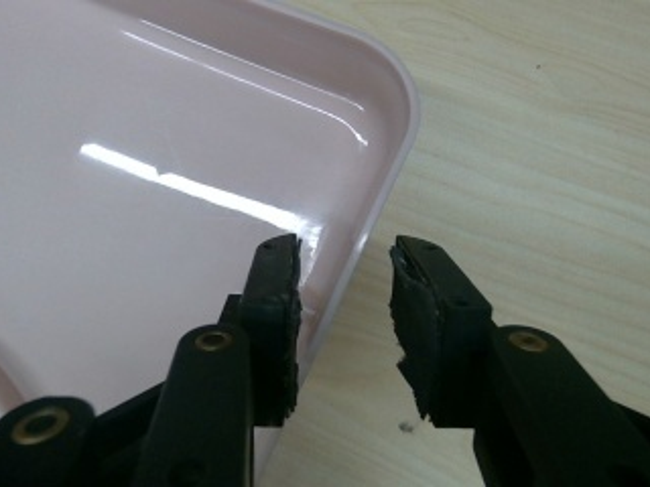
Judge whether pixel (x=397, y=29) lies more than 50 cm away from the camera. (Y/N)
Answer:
N
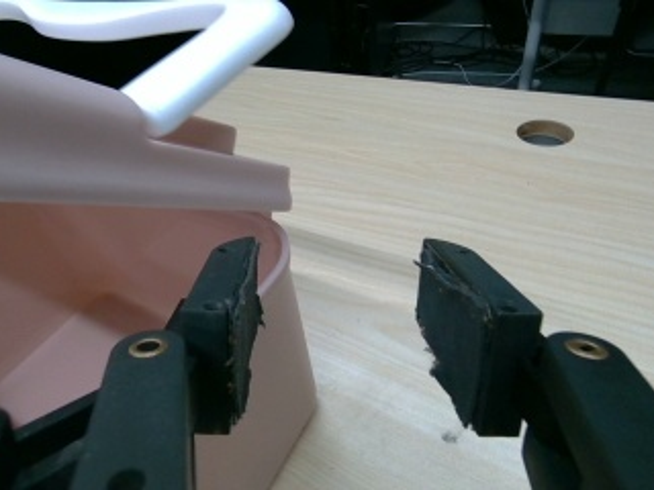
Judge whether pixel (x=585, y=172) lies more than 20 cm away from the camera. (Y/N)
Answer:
Y
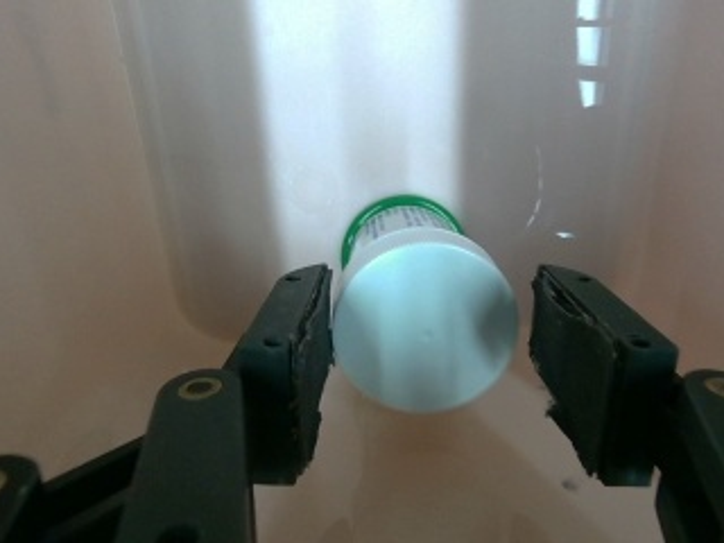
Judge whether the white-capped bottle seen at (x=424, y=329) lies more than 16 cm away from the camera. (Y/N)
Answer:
N
